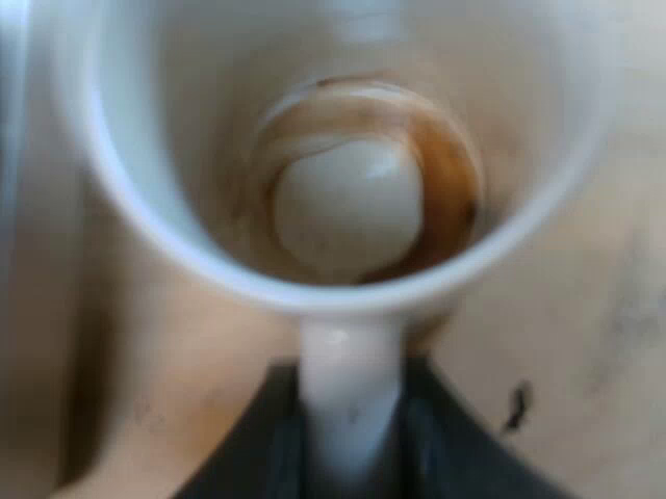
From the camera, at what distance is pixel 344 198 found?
18.0 cm

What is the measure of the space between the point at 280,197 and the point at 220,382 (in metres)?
0.06

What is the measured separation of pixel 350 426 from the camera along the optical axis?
0.09 metres

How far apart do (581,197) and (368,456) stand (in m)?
0.12

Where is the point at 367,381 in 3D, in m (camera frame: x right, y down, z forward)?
(0.004, 0.018, 0.096)

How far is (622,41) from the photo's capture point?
197 millimetres

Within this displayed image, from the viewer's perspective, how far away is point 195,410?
18.3 cm

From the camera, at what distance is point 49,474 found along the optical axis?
6.35 inches

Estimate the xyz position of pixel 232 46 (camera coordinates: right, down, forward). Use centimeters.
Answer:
(-2.3, -4.6, 13.6)

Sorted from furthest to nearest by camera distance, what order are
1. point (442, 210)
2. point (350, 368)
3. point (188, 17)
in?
point (442, 210) > point (188, 17) > point (350, 368)

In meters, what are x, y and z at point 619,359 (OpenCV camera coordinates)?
(0.077, 0.027, 0.179)

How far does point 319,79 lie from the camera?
16.5 centimetres

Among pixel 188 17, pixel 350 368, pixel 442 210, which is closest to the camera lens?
pixel 350 368

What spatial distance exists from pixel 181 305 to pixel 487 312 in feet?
0.29

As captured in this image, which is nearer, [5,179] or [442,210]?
[5,179]

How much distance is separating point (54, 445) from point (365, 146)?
11.3 cm

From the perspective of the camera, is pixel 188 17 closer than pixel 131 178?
No

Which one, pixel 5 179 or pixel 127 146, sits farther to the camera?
pixel 5 179

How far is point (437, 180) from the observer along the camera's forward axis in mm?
177

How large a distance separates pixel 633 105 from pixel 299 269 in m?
0.11

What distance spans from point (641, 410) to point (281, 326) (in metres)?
0.10

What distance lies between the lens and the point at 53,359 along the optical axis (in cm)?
15.5

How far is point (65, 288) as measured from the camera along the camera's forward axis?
0.528 feet
